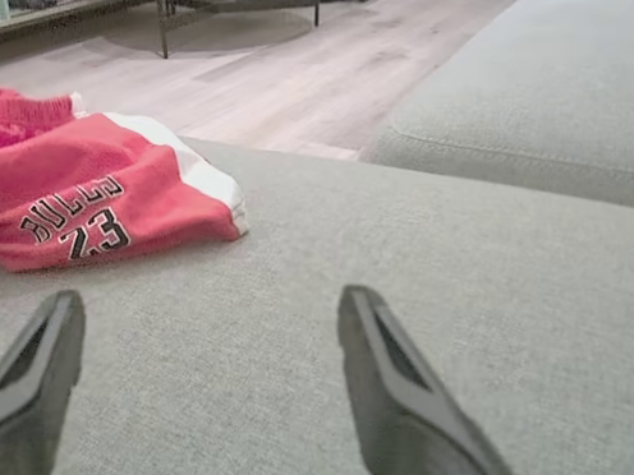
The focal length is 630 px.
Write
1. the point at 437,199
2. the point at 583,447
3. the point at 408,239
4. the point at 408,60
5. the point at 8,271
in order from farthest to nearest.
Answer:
1. the point at 408,60
2. the point at 437,199
3. the point at 408,239
4. the point at 8,271
5. the point at 583,447

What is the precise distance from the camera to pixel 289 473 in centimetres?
22.9

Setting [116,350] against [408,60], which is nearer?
[116,350]

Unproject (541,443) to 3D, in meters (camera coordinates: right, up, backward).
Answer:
(0.080, -0.075, -0.244)

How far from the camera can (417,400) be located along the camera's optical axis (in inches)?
3.34

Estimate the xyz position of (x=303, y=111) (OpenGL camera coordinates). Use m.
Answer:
(-0.041, 0.346, -1.767)

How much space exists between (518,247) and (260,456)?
202 millimetres

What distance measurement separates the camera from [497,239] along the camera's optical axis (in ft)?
1.243

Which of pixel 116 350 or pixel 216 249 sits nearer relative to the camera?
pixel 116 350

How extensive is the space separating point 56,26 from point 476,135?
107.43 inches

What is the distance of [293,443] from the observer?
240mm

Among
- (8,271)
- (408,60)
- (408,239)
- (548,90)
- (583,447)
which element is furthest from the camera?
(408,60)

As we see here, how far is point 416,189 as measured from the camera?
0.452 m

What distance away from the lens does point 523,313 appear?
312 mm

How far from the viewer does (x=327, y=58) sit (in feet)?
7.372

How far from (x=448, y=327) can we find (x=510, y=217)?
0.133 meters

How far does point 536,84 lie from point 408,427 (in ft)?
2.238

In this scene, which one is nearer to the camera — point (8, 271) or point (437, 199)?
point (8, 271)

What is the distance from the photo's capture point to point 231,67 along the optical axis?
2.179 meters

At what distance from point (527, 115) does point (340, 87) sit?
1.347 metres

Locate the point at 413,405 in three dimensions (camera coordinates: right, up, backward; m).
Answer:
(0.012, -0.022, -0.084)

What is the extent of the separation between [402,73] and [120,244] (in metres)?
1.863

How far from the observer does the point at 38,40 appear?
2610mm
